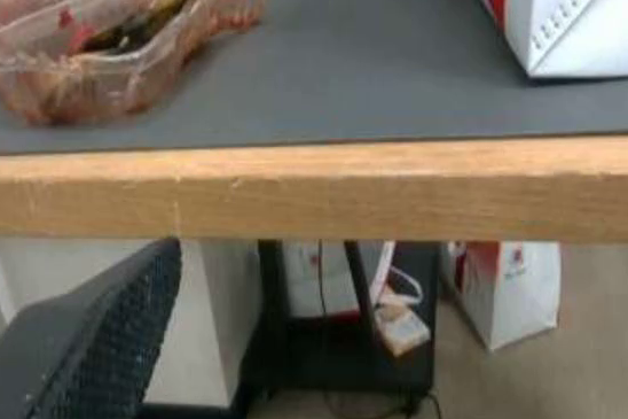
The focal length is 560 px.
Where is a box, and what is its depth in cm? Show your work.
Position in the image: (507, 282)
Opposite edges: (456, 297), (559, 294)
Span in pixels = sqrt((559 - 456)**2 + (297 - 294)**2) = 103 px
Actual span ~ 26.1 cm
Depth = focal length * actual span / span in pixels = 560 * 26.1 / 103 = 141.9 cm
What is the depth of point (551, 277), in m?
1.376
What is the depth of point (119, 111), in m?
0.271
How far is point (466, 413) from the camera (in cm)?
121.6
